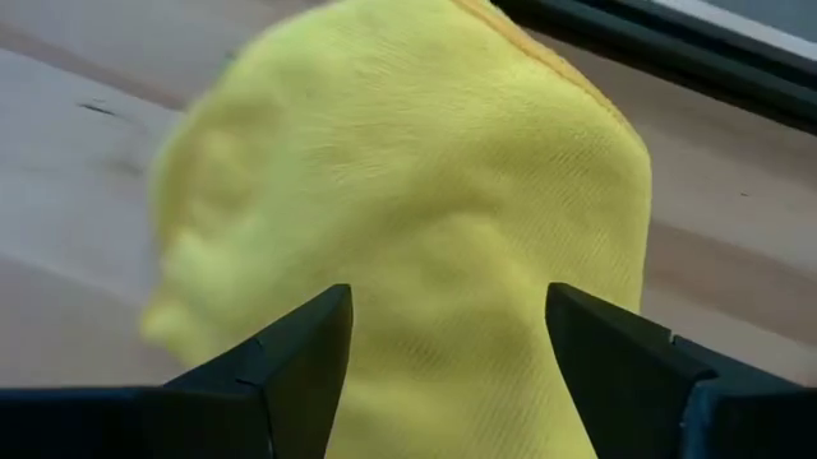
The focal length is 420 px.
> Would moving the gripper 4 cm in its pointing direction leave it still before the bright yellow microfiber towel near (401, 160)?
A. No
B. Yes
A. No
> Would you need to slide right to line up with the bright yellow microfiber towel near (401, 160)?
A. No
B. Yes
A. No
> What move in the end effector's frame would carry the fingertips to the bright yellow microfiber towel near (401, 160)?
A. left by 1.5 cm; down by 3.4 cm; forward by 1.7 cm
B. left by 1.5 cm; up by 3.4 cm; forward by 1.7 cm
B. left by 1.5 cm; up by 3.4 cm; forward by 1.7 cm
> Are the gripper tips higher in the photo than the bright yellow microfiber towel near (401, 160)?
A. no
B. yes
A. no
